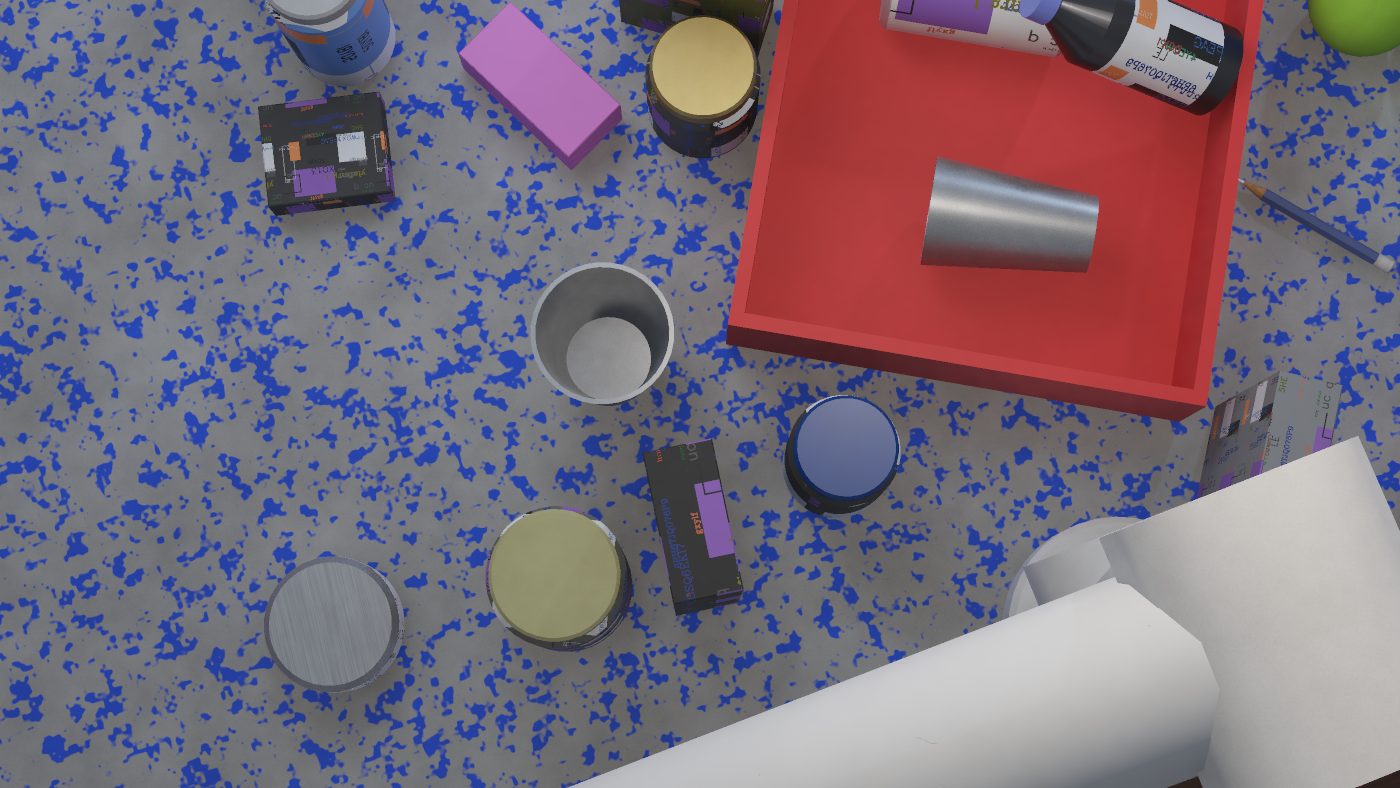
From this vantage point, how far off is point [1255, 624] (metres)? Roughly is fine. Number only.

0.8

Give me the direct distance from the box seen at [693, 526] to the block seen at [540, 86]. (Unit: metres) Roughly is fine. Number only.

0.3

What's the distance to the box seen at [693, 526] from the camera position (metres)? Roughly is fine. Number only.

1.2

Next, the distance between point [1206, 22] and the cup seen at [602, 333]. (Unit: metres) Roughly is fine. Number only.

0.4

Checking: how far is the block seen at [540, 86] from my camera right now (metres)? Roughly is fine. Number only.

1.4

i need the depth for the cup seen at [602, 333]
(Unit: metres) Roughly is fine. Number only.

1.4

